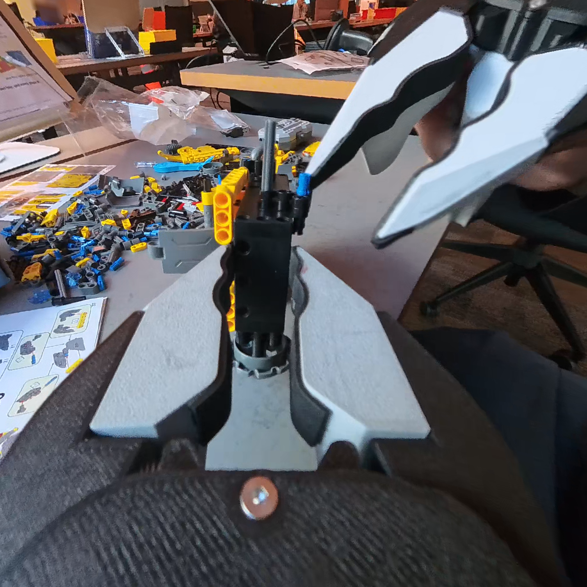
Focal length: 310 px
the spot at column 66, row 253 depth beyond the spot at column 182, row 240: 14 cm.
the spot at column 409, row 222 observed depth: 12 cm.
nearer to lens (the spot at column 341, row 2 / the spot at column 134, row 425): The spot at column 134, row 425.
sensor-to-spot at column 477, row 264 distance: 144 cm.
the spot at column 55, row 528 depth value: 4 cm.
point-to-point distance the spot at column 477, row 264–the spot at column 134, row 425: 160 cm.
